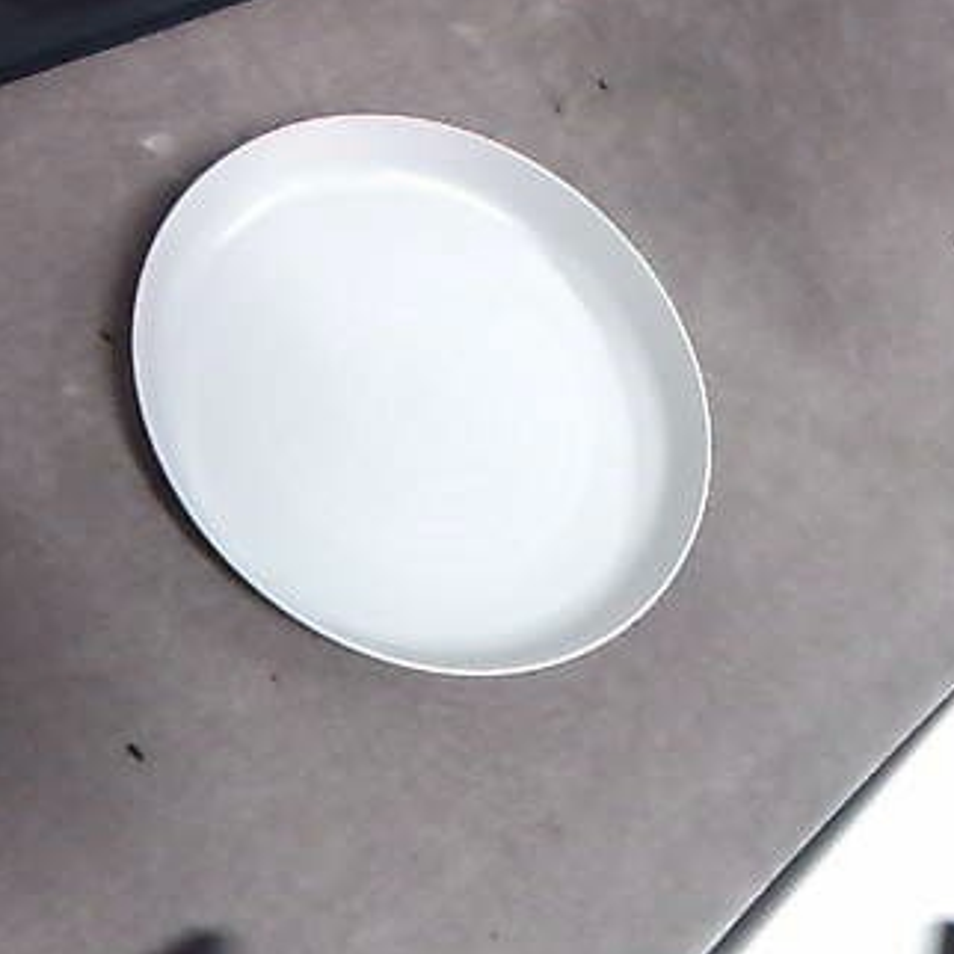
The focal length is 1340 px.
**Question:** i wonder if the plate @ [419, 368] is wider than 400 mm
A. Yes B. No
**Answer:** B

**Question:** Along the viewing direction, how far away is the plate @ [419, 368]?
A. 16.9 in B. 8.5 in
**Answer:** A

